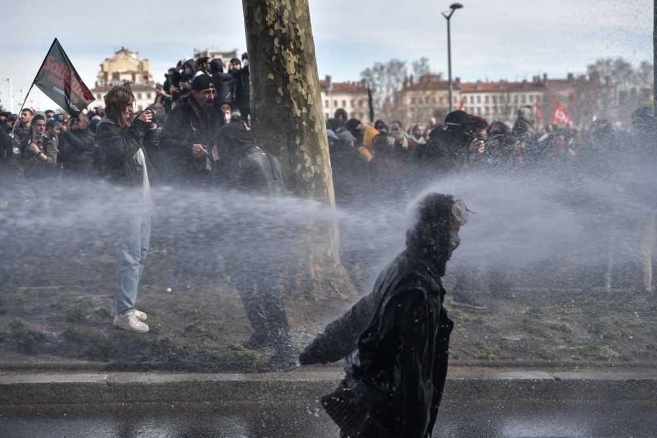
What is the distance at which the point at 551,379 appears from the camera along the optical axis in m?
5.02

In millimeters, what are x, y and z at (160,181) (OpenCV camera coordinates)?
(-1744, -386, 7578)

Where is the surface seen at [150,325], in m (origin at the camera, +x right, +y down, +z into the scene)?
(-1.43, 0.86, 5.85)

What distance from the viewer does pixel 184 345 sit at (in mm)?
5465

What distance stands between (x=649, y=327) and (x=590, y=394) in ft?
4.71

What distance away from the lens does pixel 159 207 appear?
7777 mm

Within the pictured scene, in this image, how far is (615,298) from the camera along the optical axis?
6961 millimetres

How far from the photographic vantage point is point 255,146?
568 cm

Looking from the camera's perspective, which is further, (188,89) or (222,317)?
(188,89)

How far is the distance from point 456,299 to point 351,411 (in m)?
4.11

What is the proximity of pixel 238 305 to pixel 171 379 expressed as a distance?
1505 millimetres

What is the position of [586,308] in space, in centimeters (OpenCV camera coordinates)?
(235, 81, 664)

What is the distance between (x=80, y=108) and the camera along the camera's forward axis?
9.01 meters

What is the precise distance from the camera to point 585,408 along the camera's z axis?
16.0 feet

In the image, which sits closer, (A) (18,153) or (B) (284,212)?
(B) (284,212)

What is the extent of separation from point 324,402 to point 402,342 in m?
0.48

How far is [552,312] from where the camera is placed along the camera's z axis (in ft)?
21.3

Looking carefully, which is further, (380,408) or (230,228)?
(230,228)

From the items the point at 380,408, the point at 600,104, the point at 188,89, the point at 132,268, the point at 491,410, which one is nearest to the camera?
the point at 380,408

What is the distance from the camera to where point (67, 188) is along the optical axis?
9086 mm

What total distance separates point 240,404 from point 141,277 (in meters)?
3.09

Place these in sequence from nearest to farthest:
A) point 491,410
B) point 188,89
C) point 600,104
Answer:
point 491,410 < point 188,89 < point 600,104

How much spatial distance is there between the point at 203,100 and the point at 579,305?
13.2 ft
